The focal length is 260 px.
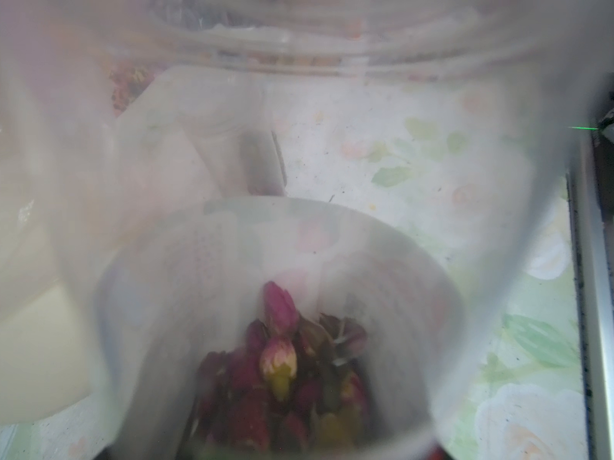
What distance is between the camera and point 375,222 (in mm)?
305

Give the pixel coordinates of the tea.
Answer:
[282, 359]

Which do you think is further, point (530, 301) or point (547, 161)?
point (547, 161)

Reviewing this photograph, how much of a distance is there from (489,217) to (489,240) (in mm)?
26

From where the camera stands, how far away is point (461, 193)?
1.010 ft

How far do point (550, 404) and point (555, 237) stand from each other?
140 millimetres

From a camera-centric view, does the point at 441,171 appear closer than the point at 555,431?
No

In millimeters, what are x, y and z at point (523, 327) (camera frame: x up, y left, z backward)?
(-75, -175, -238)

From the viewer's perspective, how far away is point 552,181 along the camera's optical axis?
30.6 centimetres

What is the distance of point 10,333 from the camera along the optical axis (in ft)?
0.391

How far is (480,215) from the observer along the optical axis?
29.5cm

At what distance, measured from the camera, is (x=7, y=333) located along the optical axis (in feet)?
0.388

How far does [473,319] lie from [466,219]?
3.95 inches

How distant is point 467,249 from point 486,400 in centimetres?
12.3

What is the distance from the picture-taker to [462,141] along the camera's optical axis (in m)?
0.328

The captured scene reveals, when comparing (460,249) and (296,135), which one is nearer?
(460,249)

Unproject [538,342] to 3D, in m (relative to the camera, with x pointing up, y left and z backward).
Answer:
(-0.083, -0.181, -0.232)

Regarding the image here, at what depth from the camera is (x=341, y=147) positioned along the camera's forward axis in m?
0.321
